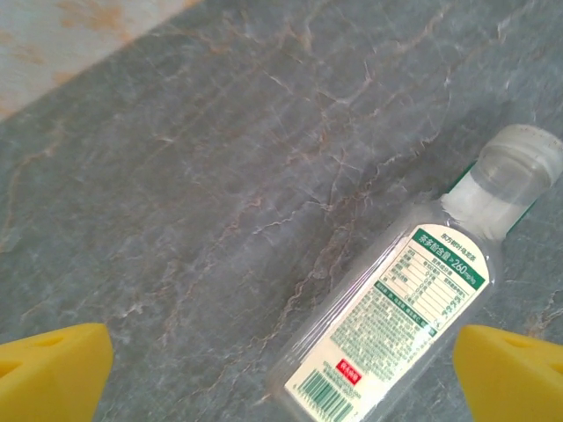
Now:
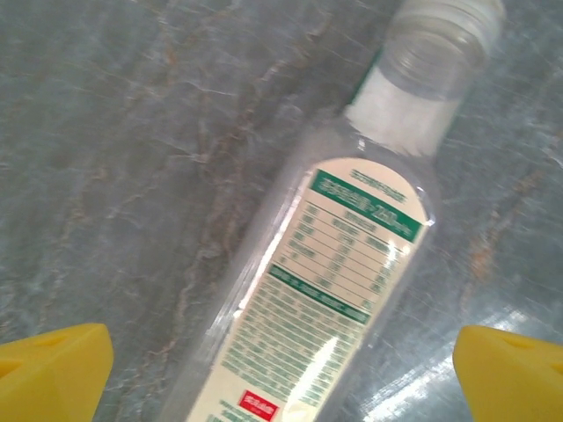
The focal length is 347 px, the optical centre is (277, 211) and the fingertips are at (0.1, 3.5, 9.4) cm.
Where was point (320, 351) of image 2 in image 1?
[398, 345]
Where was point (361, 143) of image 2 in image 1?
[451, 219]
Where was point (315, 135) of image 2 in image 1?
[418, 208]
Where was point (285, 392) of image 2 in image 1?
[369, 367]
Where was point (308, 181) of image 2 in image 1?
[410, 234]
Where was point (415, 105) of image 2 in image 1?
[494, 203]
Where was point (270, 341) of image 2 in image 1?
[366, 330]
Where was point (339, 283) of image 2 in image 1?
[420, 303]
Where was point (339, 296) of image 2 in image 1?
[418, 312]
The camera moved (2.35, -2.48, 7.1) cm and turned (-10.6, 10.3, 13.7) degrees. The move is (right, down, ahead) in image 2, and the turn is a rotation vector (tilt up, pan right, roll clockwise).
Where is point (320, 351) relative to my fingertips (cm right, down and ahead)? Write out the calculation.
Same point in image 1: (398, 345)
Lens distortion: small
Without the rotation = (398, 345) rotated by (10.6, -10.3, -13.7) degrees = (346, 249)
Disparity in y = 249 − 351 = -102 px
Pixels from centre = 249 − 211 = 38 px
Depth = (focal length × move down − pixels from centre × move ahead) ÷ disparity = (347 × (-2.48) − 38 × 7.1) ÷ (-102) = (-860.56 − 269.8) ÷ (-102) = -1130.36 ÷ (-102) = 11.1 cm
Right of the camera = (x − centre x) × depth ÷ focal length = (320 − 277) × 11.1 ÷ 347 = 1.4 cm
Down from the camera = (y − centre y) × depth ÷ focal length = (351 − 211) × 11.1 ÷ 347 = 4.5 cm
Offset = (right, down, depth) − fingertips = (1.4, 4.5, 11.1) − (0.1, 3.5, 9.4) = (1.3, 1.0, 1.7) cm
Is that point where the fingertips would close? maybe
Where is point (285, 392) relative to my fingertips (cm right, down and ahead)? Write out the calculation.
Same point in image 1: (369, 367)
Lens distortion: small
Without the rotation = (369, 367) rotated by (10.6, -10.3, -13.7) degrees = (325, 275)
Disparity in y = 275 − 392 = -117 px
Pixels from centre = 275 − 211 = 64 px
Depth = (focal length × move down − pixels from centre × move ahead) ÷ disparity = (347 × (-2.48) − 64 × 7.1) ÷ (-117) = (-860.56 − 454.4) ÷ (-117) = -1314.96 ÷ (-117) = 11.2 cm
Right of the camera = (x − centre x) × depth ÷ focal length = (285 − 277) × 11.2 ÷ 347 = 0.3 cm
Down from the camera = (y − centre y) × depth ÷ focal length = (392 − 211) × 11.2 ÷ 347 = 5.8 cm
Offset = (right, down, depth) − fingertips = (0.3, 5.8, 11.2) − (0.1, 3.5, 9.4) = (0.2, 2.3, 1.8) cm
Is that point where the fingertips would close? no
